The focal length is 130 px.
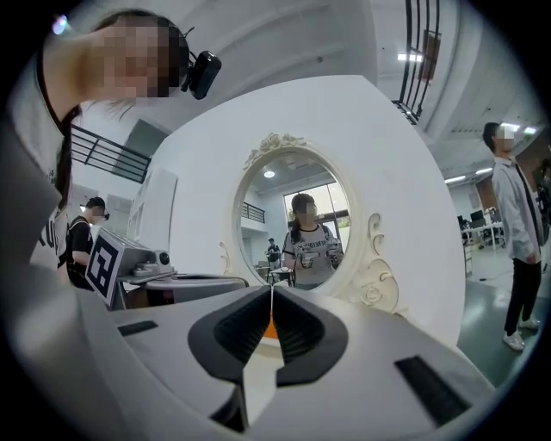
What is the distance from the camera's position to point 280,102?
615 mm

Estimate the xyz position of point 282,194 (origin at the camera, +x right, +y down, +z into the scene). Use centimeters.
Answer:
(3.0, -10.1, 50.4)

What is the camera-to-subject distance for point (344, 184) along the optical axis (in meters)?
0.366

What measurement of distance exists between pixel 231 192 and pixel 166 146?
90.26 inches

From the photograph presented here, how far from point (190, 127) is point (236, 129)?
43.98 inches

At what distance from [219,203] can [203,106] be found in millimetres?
3985

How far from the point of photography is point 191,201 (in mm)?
774

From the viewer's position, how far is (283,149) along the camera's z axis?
0.490m

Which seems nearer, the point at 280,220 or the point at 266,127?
the point at 280,220

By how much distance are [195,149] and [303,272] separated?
1.264 meters

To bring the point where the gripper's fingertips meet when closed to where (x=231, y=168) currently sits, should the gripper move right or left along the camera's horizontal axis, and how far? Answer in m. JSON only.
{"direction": "left", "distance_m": 0.229}

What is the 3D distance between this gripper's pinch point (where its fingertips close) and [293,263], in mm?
350

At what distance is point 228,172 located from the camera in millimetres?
651

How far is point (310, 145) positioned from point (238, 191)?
35.0 centimetres

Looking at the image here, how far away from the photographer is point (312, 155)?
1.459 feet

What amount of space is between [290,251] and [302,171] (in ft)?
0.995

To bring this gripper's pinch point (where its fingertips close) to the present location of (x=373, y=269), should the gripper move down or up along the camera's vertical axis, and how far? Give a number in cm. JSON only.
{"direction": "down", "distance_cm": 8.4}

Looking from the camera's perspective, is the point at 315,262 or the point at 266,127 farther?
the point at 266,127

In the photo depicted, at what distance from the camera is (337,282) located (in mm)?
325

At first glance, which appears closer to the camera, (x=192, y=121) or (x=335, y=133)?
(x=335, y=133)

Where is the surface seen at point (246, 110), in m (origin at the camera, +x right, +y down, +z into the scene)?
(-0.201, -0.770, 0.748)

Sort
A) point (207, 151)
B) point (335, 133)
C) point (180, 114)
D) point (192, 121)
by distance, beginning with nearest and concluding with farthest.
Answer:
point (335, 133) < point (207, 151) < point (192, 121) < point (180, 114)

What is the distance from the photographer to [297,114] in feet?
1.766

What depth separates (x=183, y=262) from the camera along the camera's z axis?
0.699 metres

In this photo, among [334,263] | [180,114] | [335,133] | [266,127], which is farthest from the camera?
[180,114]

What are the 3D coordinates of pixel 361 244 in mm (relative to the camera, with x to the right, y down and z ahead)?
(234, 66, 314)

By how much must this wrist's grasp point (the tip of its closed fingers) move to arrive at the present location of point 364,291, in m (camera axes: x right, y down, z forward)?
(0.249, 0.141, 0.179)
